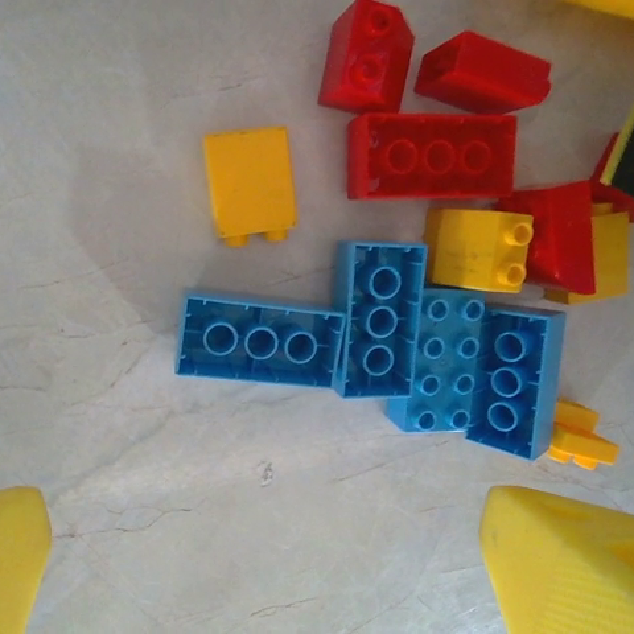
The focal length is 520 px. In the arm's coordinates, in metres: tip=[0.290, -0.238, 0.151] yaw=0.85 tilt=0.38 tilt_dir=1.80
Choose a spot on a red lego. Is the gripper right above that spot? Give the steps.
Red lego: pixel (371, 40)
Where the gripper would land: (198, 369)
Error right in the image ≈ 0.062 m
Error up in the image ≈ 0.119 m
Image right, in the arm's axes = (cos(yaw), sin(yaw)) = (cos(0.85), sin(0.85)) = (0.660, 0.751)
Image up, in the arm's axes = (-sin(yaw), cos(yaw)) = (-0.751, 0.660)
Move = error right * image right + error up * image up = 0.062 * (0.660, 0.751) + 0.119 * (-0.751, 0.660) = (-0.048, 0.125) m
Goal = tip + move = (0.290, -0.238) + (-0.048, 0.125) = (0.242, -0.113) m
Length of the move = sqrt((-0.048)^2 + 0.125^2) = 0.134 m
Lined up (within 0.02 m)? 0.134 >= 0.02, so no
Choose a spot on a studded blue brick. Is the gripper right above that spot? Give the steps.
Studded blue brick: pixel (378, 274)
Where the gripper would land: (198, 369)
Error right in the image ≈ 0.075 m
Error up in the image ≈ 0.035 m
Image right, in the arm's axes = (cos(yaw), sin(yaw)) = (cos(0.85), sin(0.85)) = (0.660, 0.751)
Image up, in the arm's axes = (-sin(yaw), cos(yaw)) = (-0.751, 0.660)
Move = error right * image right + error up * image up = 0.075 * (0.660, 0.751) + 0.035 * (-0.751, 0.660) = (0.023, 0.079) m
Goal = tip + move = (0.290, -0.238) + (0.023, 0.079) = (0.313, -0.159) m
Length of the move = sqrt(0.023^2 + 0.079^2) = 0.082 m
Lined up (within 0.02 m)? 0.082 >= 0.02, so no
